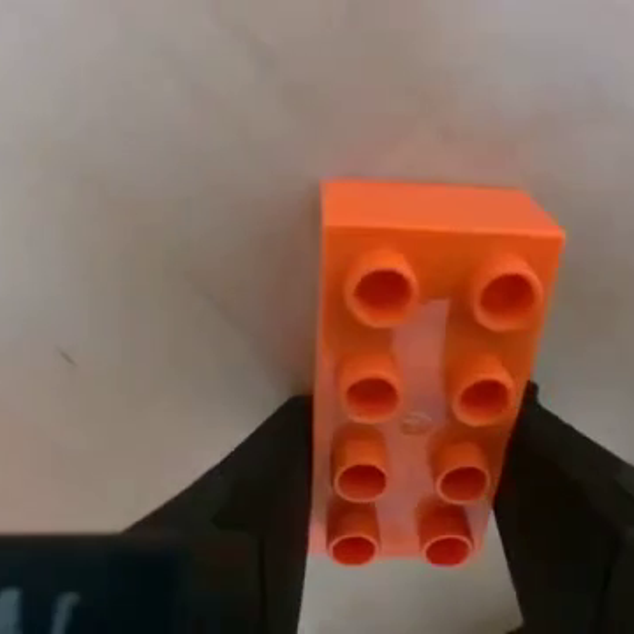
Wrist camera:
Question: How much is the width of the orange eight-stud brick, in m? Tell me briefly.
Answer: Approximately 0.032 meters.

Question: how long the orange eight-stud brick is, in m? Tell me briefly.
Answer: About 0.065 meters, I think.

